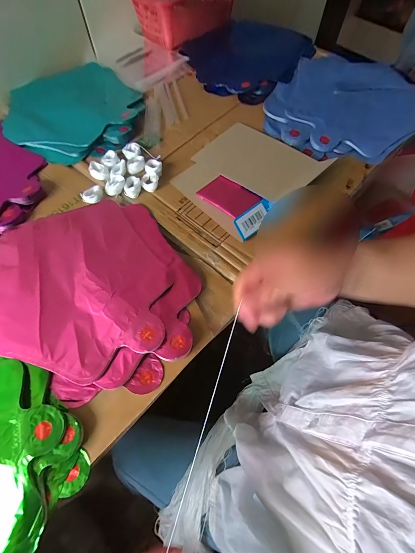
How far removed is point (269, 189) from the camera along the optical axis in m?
0.51

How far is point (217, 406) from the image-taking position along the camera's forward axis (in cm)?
64.2

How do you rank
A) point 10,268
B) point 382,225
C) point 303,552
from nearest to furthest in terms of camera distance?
point 303,552 → point 10,268 → point 382,225

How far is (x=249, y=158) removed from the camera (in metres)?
0.49

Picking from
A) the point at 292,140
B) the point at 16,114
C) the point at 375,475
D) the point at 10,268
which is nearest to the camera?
the point at 375,475

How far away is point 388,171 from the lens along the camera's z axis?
0.80 metres

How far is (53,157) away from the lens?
45.5 centimetres

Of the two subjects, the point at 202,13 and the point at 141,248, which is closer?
the point at 141,248

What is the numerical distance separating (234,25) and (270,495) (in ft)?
2.79

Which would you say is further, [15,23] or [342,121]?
[15,23]

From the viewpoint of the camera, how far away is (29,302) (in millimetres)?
314

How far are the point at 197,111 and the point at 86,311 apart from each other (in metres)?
0.40

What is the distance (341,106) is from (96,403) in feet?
1.95

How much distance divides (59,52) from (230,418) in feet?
2.67

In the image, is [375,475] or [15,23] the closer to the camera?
[375,475]

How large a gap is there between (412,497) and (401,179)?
87.1 centimetres

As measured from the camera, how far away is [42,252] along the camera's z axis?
0.35 meters

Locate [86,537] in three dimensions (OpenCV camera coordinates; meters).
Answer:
(-0.355, 0.768, 0.707)

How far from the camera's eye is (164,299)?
1.027 ft

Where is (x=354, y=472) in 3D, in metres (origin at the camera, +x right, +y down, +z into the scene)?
(0.124, 0.168, 0.221)

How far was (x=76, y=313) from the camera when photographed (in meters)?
0.30

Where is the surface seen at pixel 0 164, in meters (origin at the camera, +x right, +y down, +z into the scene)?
(-0.324, -0.170, 0.436)

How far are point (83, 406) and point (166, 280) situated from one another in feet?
0.53
